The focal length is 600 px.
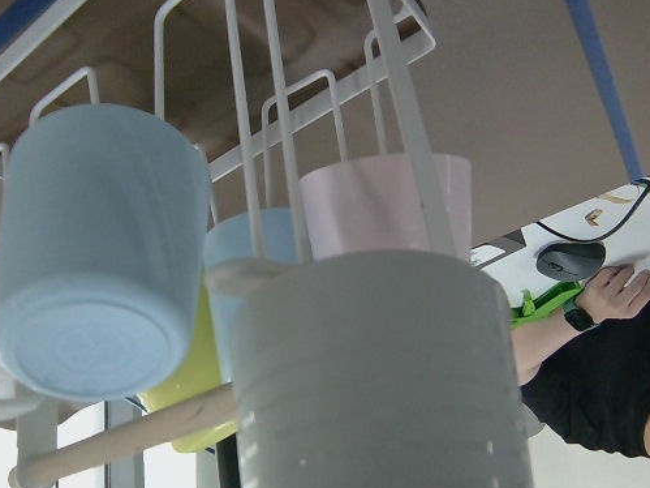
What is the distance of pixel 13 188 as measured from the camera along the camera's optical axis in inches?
8.03

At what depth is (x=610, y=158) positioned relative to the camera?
17.51 inches

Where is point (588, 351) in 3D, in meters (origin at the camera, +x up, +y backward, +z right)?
(-0.219, -1.210, 0.536)

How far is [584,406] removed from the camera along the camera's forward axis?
1213 millimetres

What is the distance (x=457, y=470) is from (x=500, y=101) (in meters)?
0.311

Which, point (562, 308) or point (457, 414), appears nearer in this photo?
point (457, 414)

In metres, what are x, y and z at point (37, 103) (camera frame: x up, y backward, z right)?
(0.070, -0.308, -0.145)

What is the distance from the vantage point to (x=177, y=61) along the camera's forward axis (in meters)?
0.299

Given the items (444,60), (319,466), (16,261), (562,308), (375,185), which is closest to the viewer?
(319,466)

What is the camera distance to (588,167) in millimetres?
451

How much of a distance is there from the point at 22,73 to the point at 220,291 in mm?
197

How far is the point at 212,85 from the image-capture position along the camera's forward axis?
31.7 centimetres

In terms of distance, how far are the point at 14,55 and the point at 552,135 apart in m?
0.321

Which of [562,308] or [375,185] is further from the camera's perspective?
[562,308]

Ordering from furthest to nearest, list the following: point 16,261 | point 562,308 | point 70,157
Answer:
point 562,308
point 70,157
point 16,261

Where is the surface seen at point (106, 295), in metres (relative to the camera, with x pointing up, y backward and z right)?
(-0.015, -0.173, -0.062)

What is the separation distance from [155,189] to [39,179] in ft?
0.118

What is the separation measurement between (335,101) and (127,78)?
10.4 cm

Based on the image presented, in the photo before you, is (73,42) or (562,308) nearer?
(73,42)

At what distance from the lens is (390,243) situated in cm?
23.2

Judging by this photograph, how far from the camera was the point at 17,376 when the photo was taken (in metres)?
0.185

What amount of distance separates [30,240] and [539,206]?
16.23 inches

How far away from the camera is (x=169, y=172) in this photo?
0.213 m
